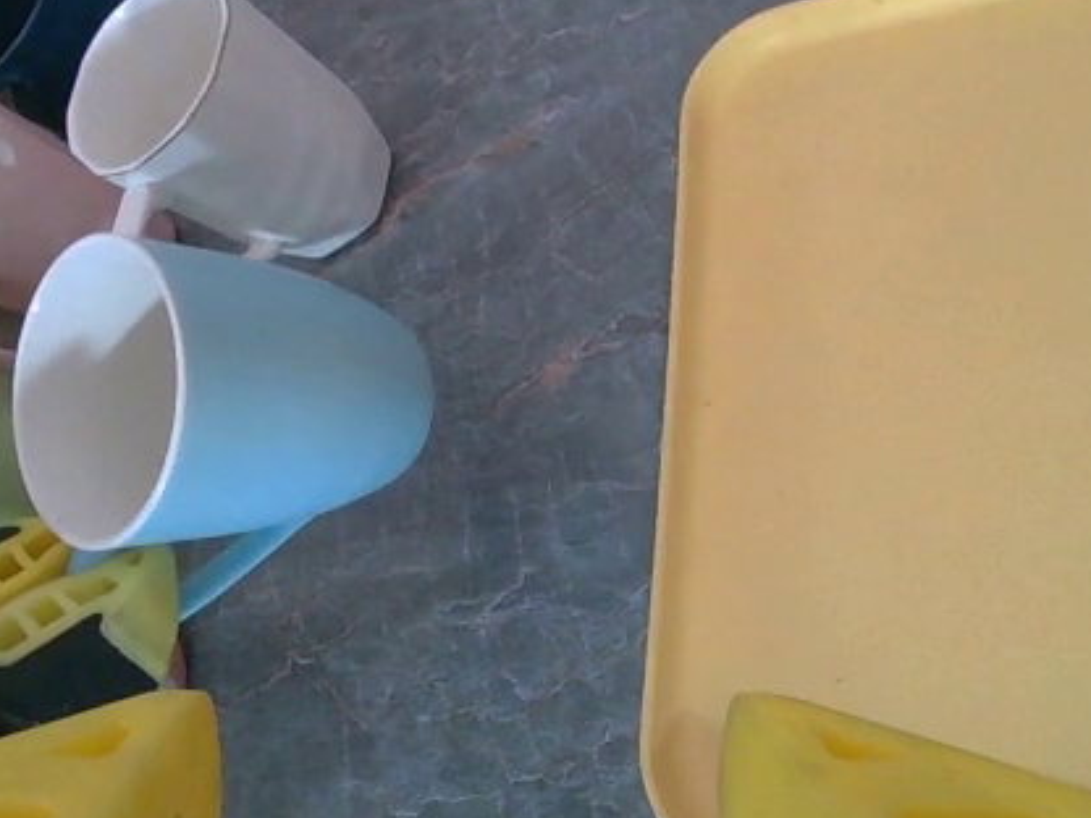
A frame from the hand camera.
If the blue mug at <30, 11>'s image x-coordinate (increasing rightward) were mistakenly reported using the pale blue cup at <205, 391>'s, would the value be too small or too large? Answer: Too large
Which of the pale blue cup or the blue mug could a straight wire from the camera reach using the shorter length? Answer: The pale blue cup
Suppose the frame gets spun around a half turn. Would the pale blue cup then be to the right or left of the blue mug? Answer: Left
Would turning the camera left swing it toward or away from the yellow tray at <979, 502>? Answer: Away from
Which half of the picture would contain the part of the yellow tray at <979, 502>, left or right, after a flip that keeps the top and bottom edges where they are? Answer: Left
